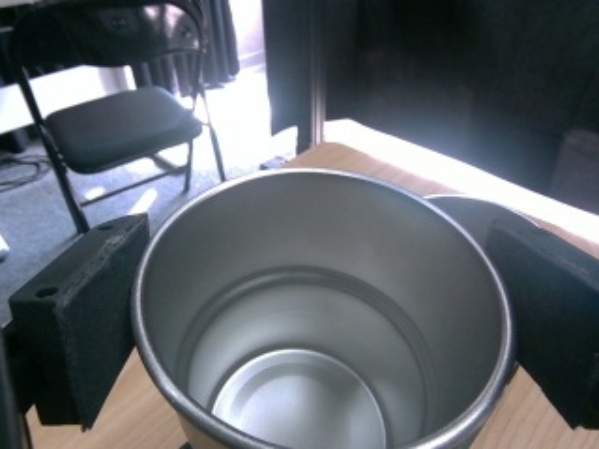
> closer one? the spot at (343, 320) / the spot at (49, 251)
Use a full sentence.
Of the spot at (343, 320) and the spot at (49, 251), the lower depth value goes to the spot at (343, 320).
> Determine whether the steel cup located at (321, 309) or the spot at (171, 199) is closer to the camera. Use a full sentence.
Of the steel cup located at (321, 309) and the spot at (171, 199), the shallower in depth is the steel cup located at (321, 309).
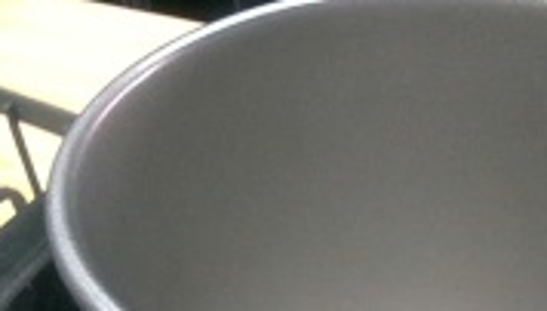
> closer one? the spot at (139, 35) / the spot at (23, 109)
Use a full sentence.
Of the spot at (139, 35) and the spot at (23, 109), the lower depth value goes to the spot at (23, 109).
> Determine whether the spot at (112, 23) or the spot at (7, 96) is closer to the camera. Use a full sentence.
Of the spot at (112, 23) and the spot at (7, 96), the shallower in depth is the spot at (7, 96).
